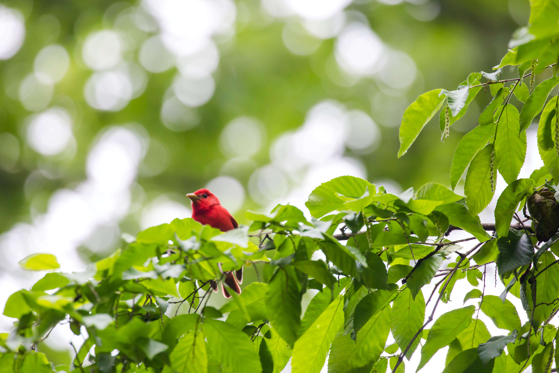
Question: Say which is physically larger, the green catkin located at column 492, row 171 or the green leaf located at column 509, row 144.
Answer: The green leaf.

Question: I'm about to grab the green catkin located at column 492, row 171. How wide is it?
Answer: Approximately 0.6 cm.

Question: For my lab report, what is the width of the green leaf located at column 509, row 144?
Answer: Approximately 4.4 cm.

